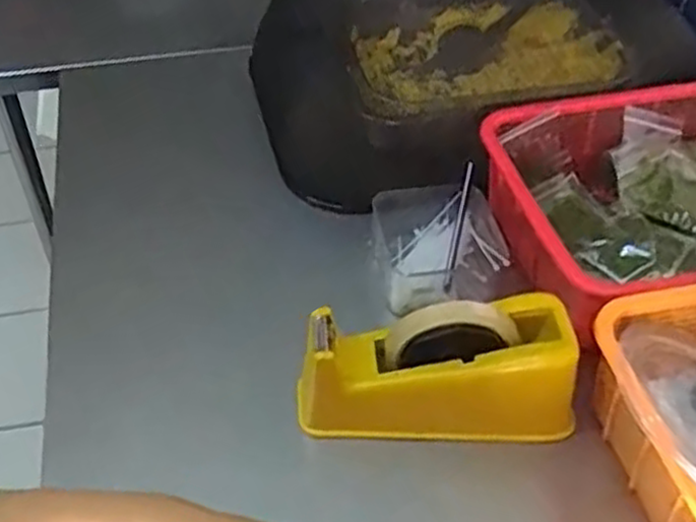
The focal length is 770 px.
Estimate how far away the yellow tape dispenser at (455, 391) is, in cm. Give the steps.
Edge pixels: (301, 367), (578, 367)
Actual size ≈ 20.3 cm
Size in the image = 578 − 301 = 277 px
Depth = focal length × actual size / size in the image = 770 × 20.3 / 277 = 56.4 cm
